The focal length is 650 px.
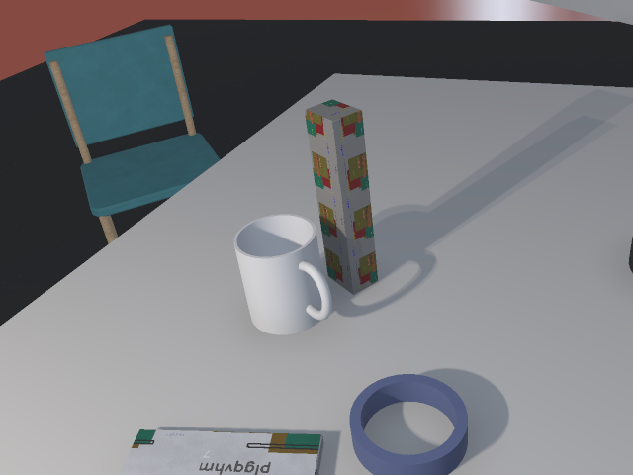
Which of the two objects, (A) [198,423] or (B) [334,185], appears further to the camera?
(B) [334,185]

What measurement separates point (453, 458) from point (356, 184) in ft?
0.896

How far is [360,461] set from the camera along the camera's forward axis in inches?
20.26

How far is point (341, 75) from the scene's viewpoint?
132.1cm

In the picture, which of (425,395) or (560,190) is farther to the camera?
(560,190)

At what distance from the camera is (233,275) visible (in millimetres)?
761

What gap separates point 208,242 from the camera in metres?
0.831

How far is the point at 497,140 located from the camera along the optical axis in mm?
977

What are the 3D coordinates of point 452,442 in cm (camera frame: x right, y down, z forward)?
(10.3, 15.6, 49.1)

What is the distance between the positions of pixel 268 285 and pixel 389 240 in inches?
8.22

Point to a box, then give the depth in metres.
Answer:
(342, 193), 0.634 metres

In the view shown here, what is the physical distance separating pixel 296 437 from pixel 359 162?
10.39 inches

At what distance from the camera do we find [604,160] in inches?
34.68

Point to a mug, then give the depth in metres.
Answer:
[283, 277], 0.621 metres

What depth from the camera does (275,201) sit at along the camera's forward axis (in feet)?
2.960

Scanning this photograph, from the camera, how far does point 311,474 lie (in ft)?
1.636

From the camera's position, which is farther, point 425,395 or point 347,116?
point 347,116

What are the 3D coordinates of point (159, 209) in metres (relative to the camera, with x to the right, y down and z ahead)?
(-0.224, -0.040, 0.926)

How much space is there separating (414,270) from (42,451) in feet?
1.352
